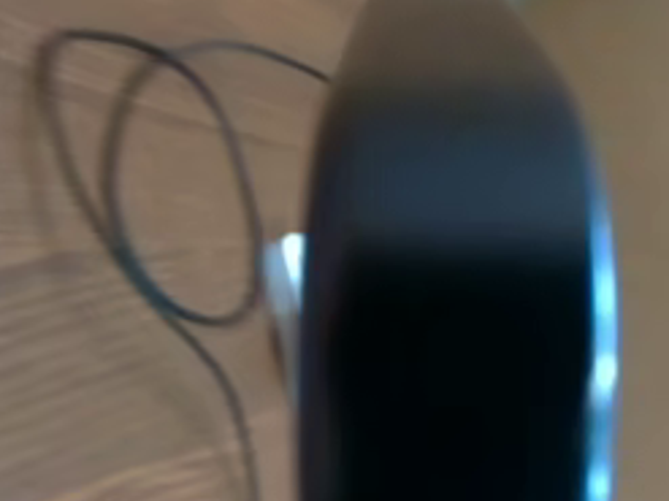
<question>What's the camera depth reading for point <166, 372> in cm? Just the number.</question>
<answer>52.6</answer>
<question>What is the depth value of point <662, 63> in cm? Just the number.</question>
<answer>92.1</answer>
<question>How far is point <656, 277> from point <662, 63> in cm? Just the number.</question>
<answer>23.0</answer>
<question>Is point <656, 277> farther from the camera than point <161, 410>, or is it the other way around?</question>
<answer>point <656, 277></answer>
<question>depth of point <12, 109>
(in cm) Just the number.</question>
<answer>46.5</answer>
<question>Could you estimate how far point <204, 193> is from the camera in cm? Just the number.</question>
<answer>60.8</answer>
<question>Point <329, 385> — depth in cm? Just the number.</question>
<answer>4.9</answer>
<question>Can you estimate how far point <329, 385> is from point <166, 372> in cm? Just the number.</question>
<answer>49.1</answer>
